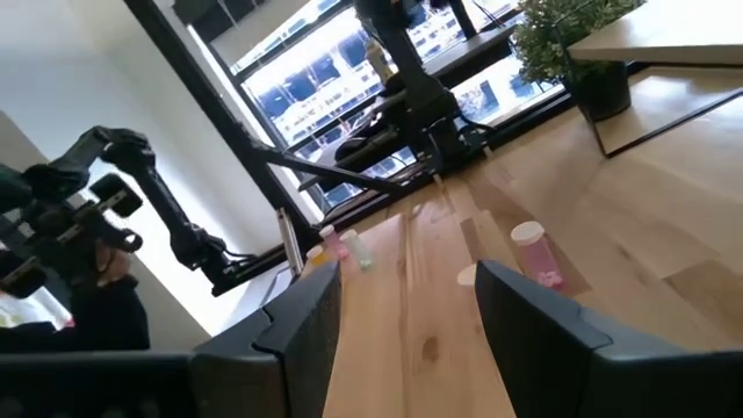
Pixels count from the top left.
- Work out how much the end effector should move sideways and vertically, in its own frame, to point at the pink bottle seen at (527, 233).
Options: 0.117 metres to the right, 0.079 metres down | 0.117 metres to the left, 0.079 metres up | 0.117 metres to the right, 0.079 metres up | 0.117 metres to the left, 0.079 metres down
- 0.117 metres to the right, 0.079 metres down
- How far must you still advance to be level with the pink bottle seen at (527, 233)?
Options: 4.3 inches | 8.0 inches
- 8.0 inches
